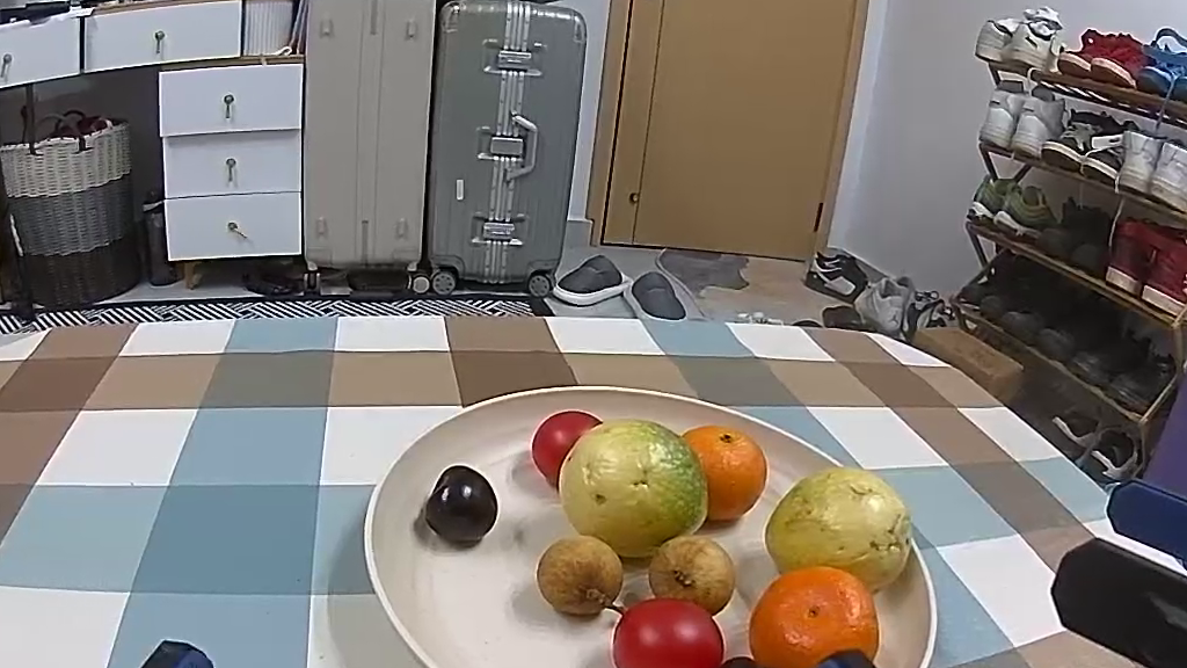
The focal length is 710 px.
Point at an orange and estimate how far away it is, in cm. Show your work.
Pixel: (734, 466)
Opposite edges: (718, 426), (743, 513)
Size in pixels = sqrt((743 - 718)^2 + (513 - 426)^2) = 91 px
Actual size: about 3.5 cm
Distance = focal length * actual size / size in pixels = 710 * 3.5 / 91 = 27.3 cm
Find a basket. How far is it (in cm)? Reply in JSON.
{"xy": [70, 183], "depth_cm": 137.7}
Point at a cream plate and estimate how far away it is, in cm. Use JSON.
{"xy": [475, 618], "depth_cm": 22.3}
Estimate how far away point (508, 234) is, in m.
1.684
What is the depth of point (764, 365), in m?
0.428
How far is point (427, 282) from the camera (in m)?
1.736
